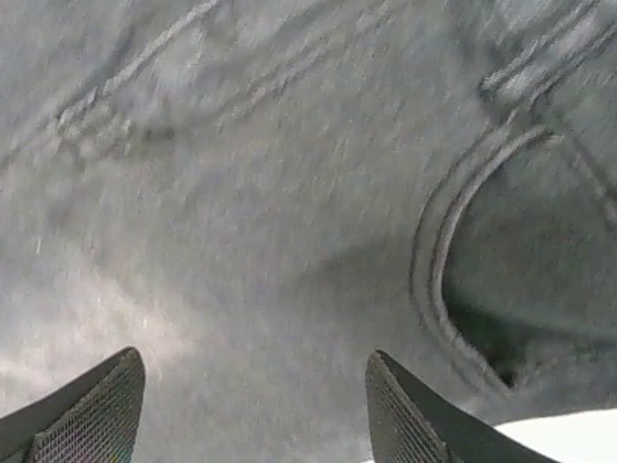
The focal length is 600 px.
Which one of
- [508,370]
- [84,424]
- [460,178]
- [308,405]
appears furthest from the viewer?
[308,405]

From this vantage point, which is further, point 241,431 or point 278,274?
point 241,431

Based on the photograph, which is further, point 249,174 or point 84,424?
point 249,174

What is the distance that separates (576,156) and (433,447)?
108 millimetres

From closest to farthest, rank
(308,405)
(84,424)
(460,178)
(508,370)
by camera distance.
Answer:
1. (84,424)
2. (460,178)
3. (508,370)
4. (308,405)

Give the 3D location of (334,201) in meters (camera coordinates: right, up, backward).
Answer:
(0.008, 0.009, -0.188)

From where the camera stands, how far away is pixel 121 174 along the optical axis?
0.214 metres

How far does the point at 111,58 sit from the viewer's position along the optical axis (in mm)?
206

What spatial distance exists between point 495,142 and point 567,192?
2.4cm

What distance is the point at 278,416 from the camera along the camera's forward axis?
253 millimetres

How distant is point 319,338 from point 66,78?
133 mm

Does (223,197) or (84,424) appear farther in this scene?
(223,197)

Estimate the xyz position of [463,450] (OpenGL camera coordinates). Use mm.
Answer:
(22, -31, -84)

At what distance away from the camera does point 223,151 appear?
0.195 metres

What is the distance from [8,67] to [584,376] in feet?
0.773

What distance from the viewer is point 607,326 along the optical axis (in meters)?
0.182

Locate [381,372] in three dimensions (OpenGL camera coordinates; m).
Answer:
(0.016, -0.030, -0.127)

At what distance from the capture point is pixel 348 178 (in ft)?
0.602

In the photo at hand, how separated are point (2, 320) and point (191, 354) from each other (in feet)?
0.300

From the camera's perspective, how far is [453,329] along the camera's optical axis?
197 mm

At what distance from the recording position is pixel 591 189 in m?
0.166

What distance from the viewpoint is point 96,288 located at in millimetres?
242

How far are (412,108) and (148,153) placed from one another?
0.091m
